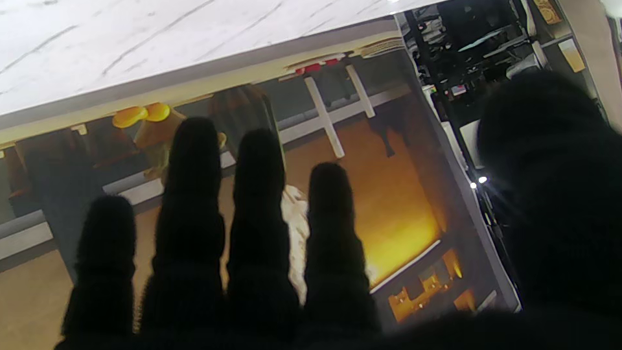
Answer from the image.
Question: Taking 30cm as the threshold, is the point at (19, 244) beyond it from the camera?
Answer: Yes.

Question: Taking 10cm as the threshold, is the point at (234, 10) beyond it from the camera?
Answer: Yes.

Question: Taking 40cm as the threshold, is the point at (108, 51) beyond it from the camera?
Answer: No.

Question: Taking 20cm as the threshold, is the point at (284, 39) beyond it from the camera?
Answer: Yes.

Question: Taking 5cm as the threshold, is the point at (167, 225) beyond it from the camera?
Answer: Yes.

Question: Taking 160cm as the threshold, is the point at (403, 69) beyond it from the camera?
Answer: No.

